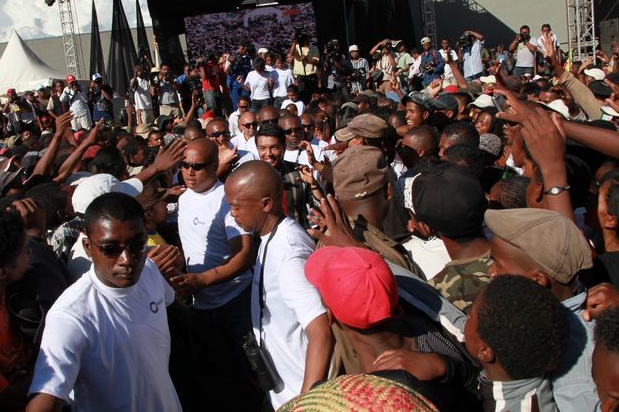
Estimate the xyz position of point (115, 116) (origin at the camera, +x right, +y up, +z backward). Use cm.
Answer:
(-577, 266, -1742)

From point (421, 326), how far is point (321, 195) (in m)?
1.45

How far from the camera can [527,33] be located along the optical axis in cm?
1328

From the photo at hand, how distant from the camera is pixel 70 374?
1.99 metres

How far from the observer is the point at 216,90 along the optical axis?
14.4 meters

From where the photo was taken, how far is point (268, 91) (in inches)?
486

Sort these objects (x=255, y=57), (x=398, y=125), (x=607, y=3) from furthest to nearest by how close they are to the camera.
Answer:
(x=607, y=3) > (x=255, y=57) > (x=398, y=125)

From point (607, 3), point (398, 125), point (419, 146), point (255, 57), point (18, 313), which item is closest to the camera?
point (18, 313)

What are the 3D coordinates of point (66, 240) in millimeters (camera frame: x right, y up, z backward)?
(-1365, -195, -3296)

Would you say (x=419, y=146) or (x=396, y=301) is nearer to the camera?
(x=396, y=301)

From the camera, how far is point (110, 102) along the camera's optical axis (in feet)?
47.0

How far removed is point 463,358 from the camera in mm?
2064

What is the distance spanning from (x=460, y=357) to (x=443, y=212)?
0.77m

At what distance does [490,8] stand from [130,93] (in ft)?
59.6

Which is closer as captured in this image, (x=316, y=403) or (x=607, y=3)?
(x=316, y=403)

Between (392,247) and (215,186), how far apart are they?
1.34 metres

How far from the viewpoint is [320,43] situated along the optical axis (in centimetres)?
2277

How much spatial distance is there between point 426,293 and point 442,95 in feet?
18.0

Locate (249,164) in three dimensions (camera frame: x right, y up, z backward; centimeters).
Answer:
(-29, 20, -291)

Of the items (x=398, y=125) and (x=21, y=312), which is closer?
(x=21, y=312)

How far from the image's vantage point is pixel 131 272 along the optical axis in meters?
2.28

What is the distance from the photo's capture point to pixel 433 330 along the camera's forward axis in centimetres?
215

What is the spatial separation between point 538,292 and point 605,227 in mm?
1358
